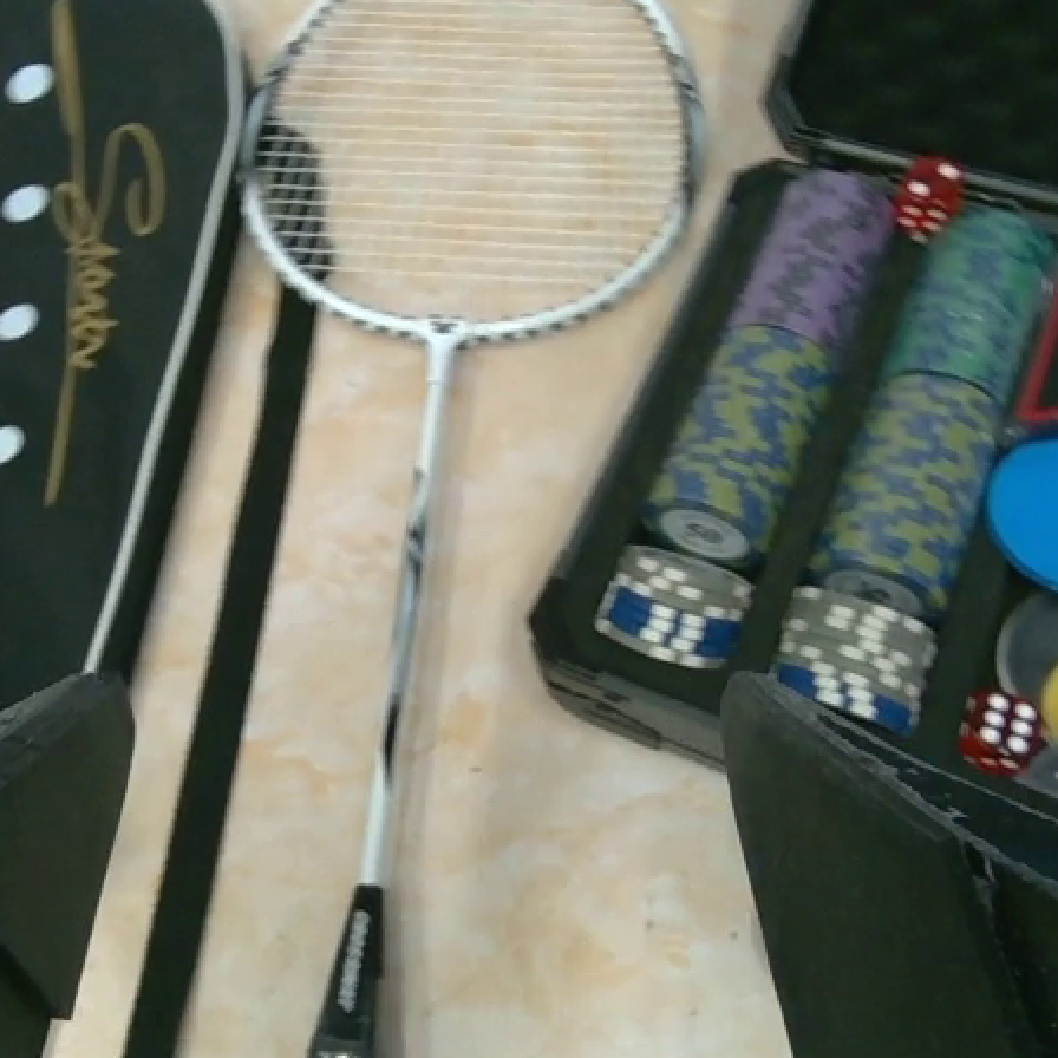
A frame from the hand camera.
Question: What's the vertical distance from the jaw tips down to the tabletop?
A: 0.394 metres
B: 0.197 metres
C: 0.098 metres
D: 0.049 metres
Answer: B

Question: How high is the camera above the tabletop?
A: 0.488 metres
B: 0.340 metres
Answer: B

